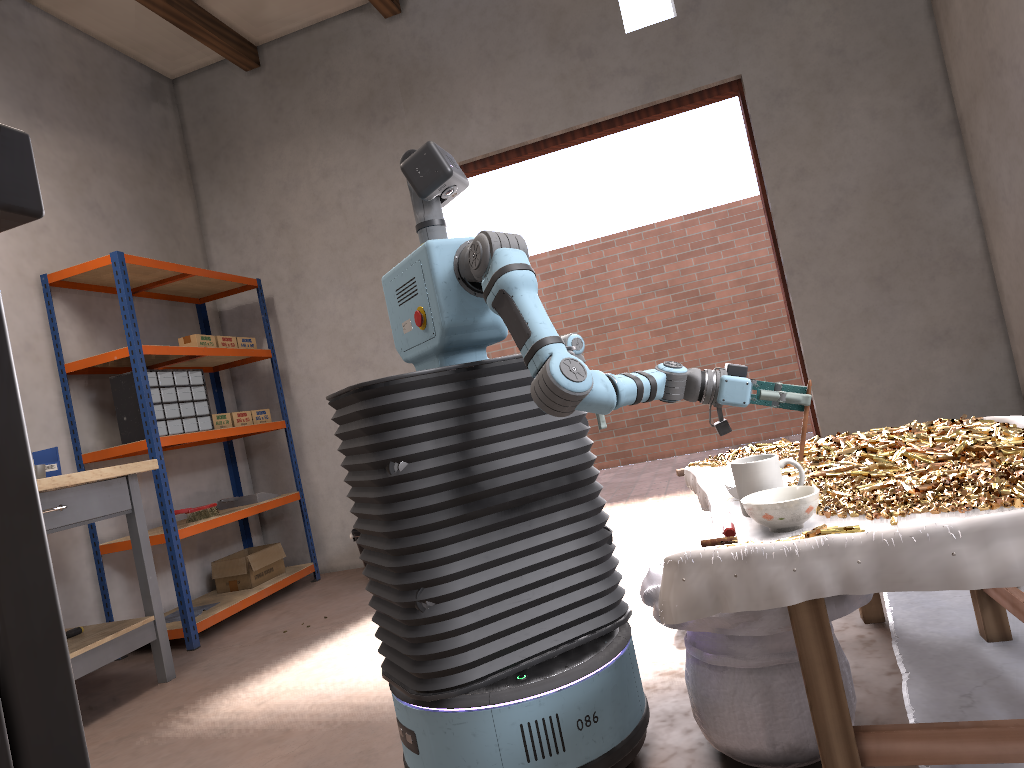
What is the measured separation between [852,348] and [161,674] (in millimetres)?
3187

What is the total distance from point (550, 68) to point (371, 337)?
170.6 cm

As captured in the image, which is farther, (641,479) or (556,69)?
(641,479)

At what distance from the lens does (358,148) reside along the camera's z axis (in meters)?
3.911

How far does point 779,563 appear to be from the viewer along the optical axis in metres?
0.948

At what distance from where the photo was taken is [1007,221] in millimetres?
2895

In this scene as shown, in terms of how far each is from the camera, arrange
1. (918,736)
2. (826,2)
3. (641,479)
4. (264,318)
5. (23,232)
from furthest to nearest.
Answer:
(641,479)
(264,318)
(826,2)
(23,232)
(918,736)

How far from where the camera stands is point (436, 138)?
149.23 inches

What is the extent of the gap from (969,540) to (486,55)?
3498 millimetres

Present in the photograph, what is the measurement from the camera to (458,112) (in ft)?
12.317

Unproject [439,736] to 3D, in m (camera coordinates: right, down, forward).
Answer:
(-0.128, 0.622, 1.242)

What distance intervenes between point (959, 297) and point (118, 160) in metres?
4.160

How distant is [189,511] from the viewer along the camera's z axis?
3.194 metres

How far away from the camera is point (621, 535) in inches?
133.40

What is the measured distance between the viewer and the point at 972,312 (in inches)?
124.03

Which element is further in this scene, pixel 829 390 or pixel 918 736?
pixel 829 390

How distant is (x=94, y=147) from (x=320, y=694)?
9.737 feet

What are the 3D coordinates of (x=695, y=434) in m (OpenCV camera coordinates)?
(1.564, 0.430, 5.999)

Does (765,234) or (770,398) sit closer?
(770,398)

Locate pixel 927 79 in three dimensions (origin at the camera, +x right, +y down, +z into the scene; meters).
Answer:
(1.872, -1.372, 3.173)

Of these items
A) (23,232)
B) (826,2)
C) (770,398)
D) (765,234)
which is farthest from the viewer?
(765,234)

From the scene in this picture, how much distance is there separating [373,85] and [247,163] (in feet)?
2.901

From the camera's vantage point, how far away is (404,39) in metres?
3.824
